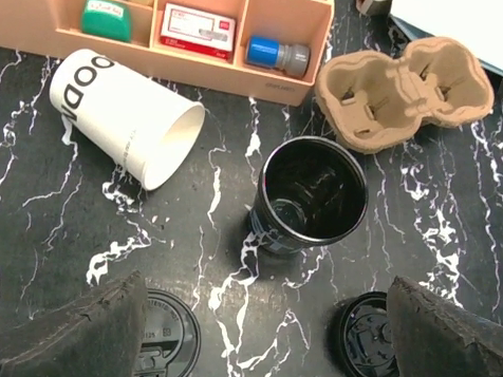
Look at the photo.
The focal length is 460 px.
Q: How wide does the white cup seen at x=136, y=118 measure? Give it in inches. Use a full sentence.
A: In reality, the white cup seen at x=136, y=118 is 3 inches wide.
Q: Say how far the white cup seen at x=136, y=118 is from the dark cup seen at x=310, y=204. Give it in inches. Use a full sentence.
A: The dark cup seen at x=310, y=204 lies at a distance from the white cup seen at x=136, y=118 of about 7 inches.
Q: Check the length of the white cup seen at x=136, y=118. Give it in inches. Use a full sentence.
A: Taking its longest dimension, the white cup seen at x=136, y=118 measures about 5 inches.
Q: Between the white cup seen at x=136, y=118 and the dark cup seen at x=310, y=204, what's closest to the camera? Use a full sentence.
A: Between the white cup seen at x=136, y=118 and the dark cup seen at x=310, y=204, the one closer to the camera is the white cup.
